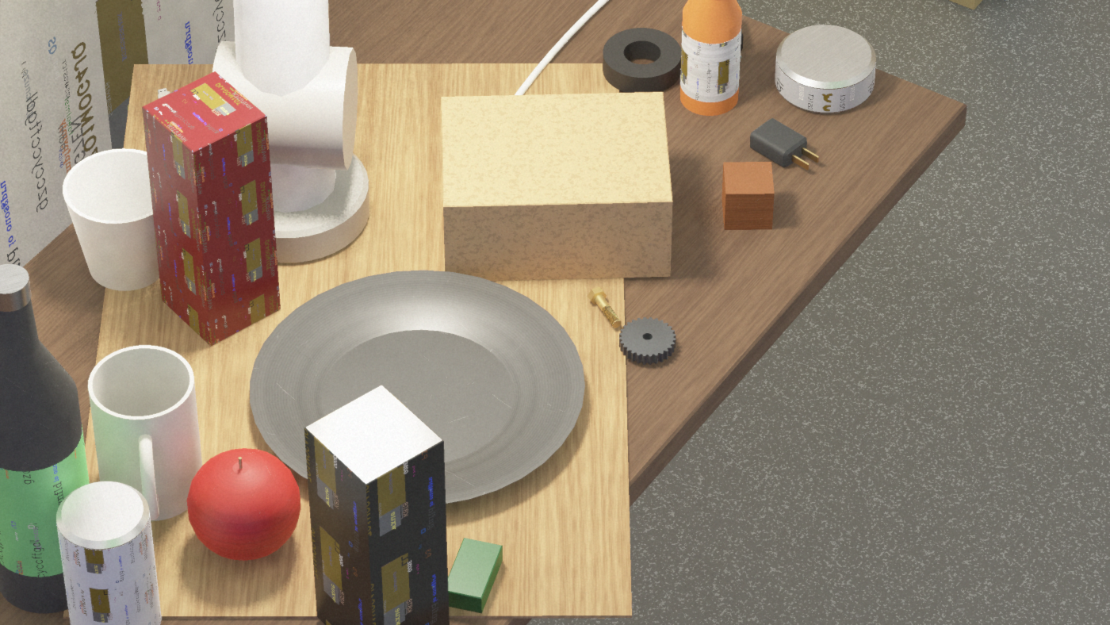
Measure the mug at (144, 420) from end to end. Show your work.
Real span ≈ 13.5 cm
Edge pixels: (137, 345), (154, 520)
Span in pixels = sqrt((154 - 137)^2 + (520 - 345)^2) = 176 px
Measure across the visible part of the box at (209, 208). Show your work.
Real span ≈ 9.6 cm
Edge pixels: (153, 215), (272, 202)
Span in pixels = sqrt((272 - 153)^2 + (215 - 202)^2) = 120 px
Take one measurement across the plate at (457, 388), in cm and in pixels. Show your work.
Real span ≈ 25.9 cm
Edge pixels: (258, 353), (579, 410)
Span in pixels = sqrt((579 - 258)^2 + (410 - 353)^2) = 326 px
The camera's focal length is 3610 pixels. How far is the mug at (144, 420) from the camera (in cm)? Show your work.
Depth = focal length * real span / span in pixels = 3610 * 13.5 / 176 = 276.9 cm
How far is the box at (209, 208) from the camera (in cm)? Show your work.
Depth = focal length * real span / span in pixels = 3610 * 9.6 / 120 = 288.8 cm
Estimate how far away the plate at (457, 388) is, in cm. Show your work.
Depth = focal length * real span / span in pixels = 3610 * 25.9 / 326 = 286.8 cm
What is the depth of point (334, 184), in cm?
294.5
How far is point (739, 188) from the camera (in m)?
2.942
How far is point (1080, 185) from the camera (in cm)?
398.0
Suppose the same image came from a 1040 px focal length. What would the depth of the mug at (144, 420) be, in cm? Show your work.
Depth = focal length * real span / span in pixels = 1040 * 13.5 / 176 = 79.8 cm
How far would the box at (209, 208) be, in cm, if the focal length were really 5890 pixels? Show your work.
Depth = focal length * real span / span in pixels = 5890 * 9.6 / 120 = 471.2 cm
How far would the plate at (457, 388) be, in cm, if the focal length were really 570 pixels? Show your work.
Depth = focal length * real span / span in pixels = 570 * 25.9 / 326 = 45.3 cm
